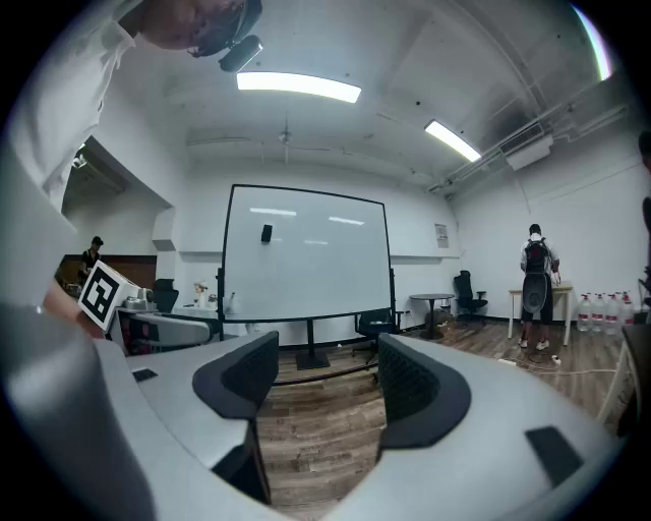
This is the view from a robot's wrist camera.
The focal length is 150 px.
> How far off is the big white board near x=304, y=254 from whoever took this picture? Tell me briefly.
It's roughly 1.1 metres from the lens.
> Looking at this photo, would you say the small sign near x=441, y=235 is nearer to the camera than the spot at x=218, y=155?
Nope
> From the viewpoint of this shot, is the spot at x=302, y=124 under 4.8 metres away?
Yep
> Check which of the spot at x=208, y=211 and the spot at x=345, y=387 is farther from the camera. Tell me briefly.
The spot at x=208, y=211.
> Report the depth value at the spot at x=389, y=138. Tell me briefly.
Depth: 2.2 metres.
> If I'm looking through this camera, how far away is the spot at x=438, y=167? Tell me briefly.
The depth is 2.7 metres.
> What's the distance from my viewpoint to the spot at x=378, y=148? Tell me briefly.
About 2.4 metres from the camera.
